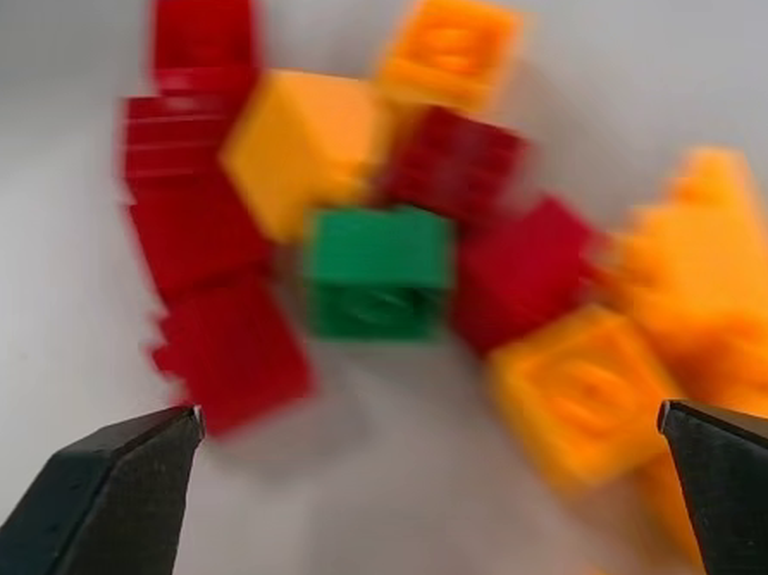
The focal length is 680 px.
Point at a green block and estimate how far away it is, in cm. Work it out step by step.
Position in the image: (376, 265)
Opposite edges: (302, 274), (453, 274)
Apparent span = 453 - 302 = 151 px
Actual span ≈ 3.2 cm
Distance from the camera = focal length · actual span / apparent span = 680 · 3.2 / 151 = 14.4 cm
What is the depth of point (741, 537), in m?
0.082
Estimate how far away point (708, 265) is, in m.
0.141
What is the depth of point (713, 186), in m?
0.154
